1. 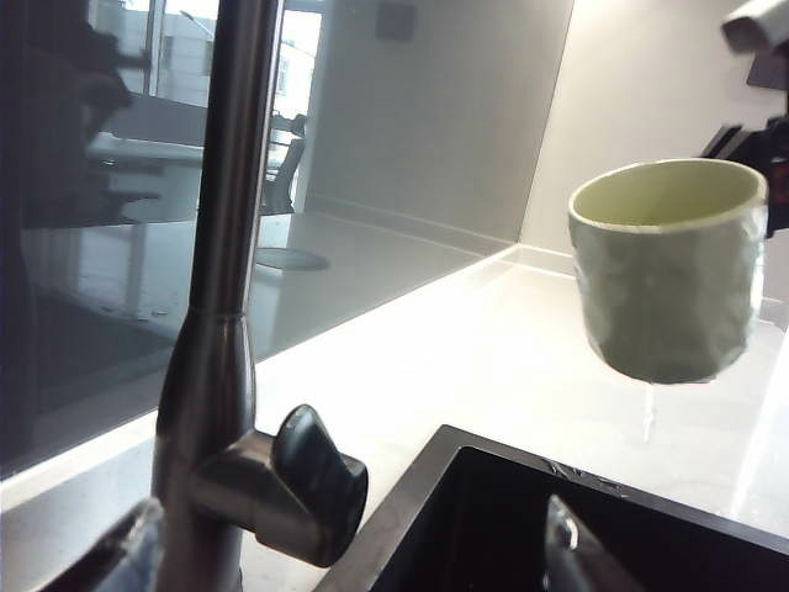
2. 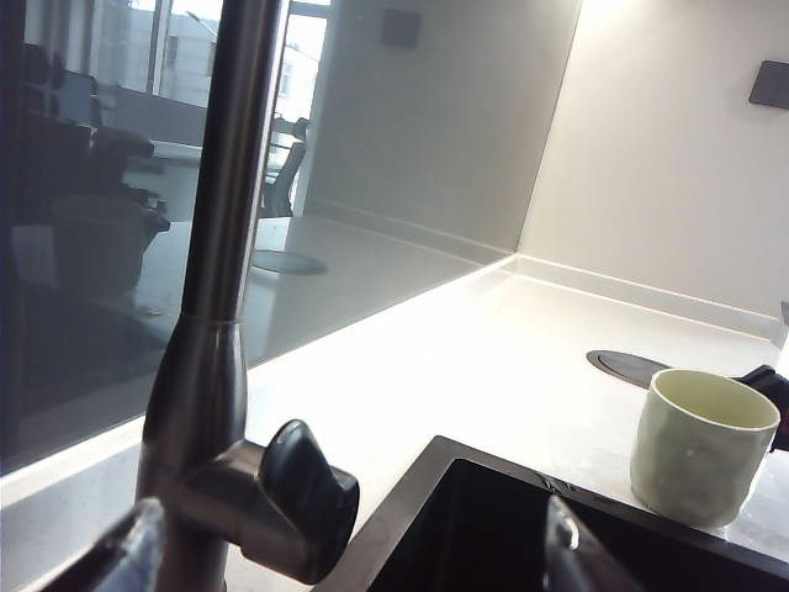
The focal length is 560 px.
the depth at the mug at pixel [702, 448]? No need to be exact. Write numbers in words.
Four hundred twelve millimetres.
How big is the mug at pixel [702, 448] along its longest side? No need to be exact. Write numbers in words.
One hundred twenty-three millimetres.
